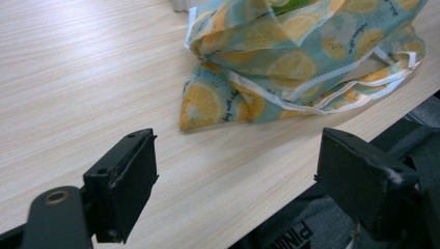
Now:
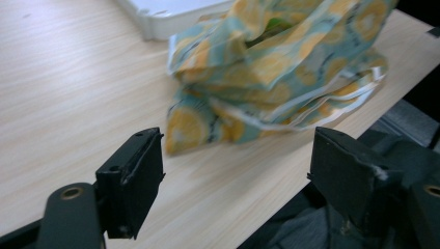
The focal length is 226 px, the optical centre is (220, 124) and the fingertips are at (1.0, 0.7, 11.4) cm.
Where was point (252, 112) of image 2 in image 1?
[273, 91]
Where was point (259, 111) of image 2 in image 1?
[281, 90]
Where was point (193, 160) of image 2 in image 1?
[208, 139]
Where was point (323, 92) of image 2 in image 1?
[350, 75]
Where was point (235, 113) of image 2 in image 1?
[255, 90]
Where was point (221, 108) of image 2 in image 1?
[240, 84]
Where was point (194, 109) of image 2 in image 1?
[211, 85]
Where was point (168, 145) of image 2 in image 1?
[182, 121]
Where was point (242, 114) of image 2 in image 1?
[263, 91]
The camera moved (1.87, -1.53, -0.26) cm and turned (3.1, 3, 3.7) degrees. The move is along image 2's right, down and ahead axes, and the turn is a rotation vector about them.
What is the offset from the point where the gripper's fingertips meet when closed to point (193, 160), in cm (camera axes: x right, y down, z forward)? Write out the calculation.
In image 1: (208, 139)
Lens distortion: small
Without the rotation = (208, 139) rotated by (-3.1, -3, -3.7) degrees = (197, 153)
Shift in y = 153 - 160 = -7 px, too small to triangulate
Estimated depth ~ 20.8 cm
Right of the camera = (x - centre x) * depth / focal length = (193 - 220) * 20.8 / 226 = -2.5 cm
Down from the camera = (y - centre y) * depth / focal length = (160 - 124) * 20.8 / 226 = 3.3 cm
Offset = (right, down, depth) - fingertips = (-2.5, 3.3, 20.8) - (1.0, 0.7, 11.4) = (-3.5, 2.6, 9.4) cm
Between the fingers? no
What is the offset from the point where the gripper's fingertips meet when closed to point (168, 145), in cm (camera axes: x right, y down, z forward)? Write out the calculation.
In image 1: (182, 121)
Lens distortion: small
Without the rotation = (182, 121) rotated by (-3.1, -3, -3.7) degrees = (170, 136)
Shift in y = 136 - 145 = -9 px, too small to triangulate
Estimated depth ~ 20.6 cm
Right of the camera = (x - centre x) * depth / focal length = (168 - 220) * 20.6 / 226 = -4.7 cm
Down from the camera = (y - centre y) * depth / focal length = (145 - 124) * 20.6 / 226 = 1.9 cm
Offset = (right, down, depth) - fingertips = (-4.7, 1.9, 20.6) - (1.0, 0.7, 11.4) = (-5.7, 1.2, 9.2) cm
Between the fingers? no
